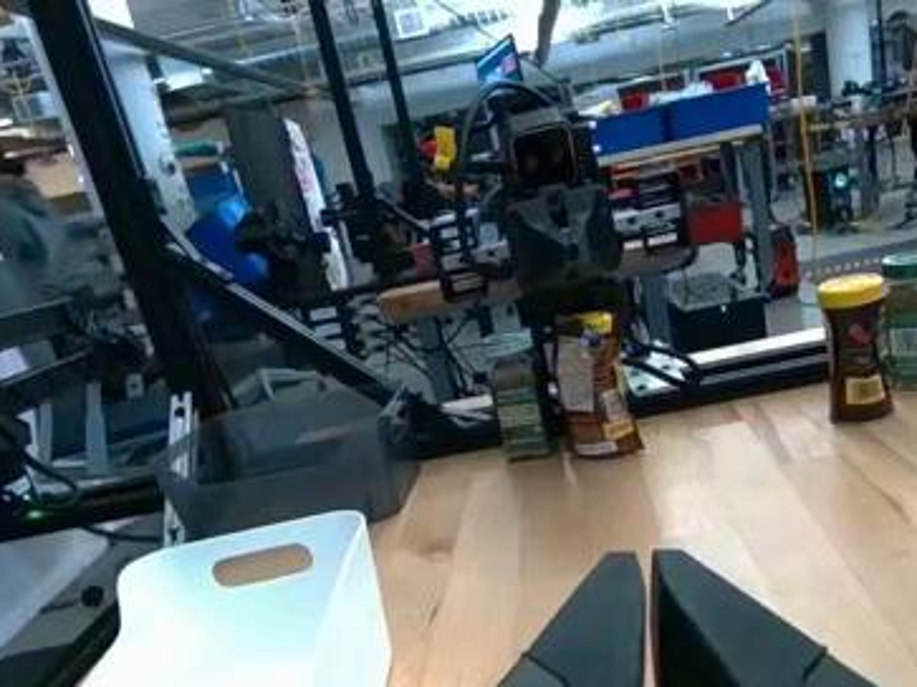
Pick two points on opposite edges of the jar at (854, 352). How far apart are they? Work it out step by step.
Actual span ~ 10.6 cm
Opposite edges: (851, 276), (858, 420)
Apparent span = sqrt((858 - 851)**2 + (420 - 276)**2) = 144 px
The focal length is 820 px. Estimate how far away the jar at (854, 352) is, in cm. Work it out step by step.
Distance = focal length * actual span / apparent span = 820 * 10.6 / 144 = 60.4 cm
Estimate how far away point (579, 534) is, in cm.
52.3
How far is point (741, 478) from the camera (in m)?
0.546
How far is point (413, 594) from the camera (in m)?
0.493
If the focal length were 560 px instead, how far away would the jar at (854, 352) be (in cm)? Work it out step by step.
Distance = focal length * actual span / apparent span = 560 * 10.6 / 144 = 41.2 cm
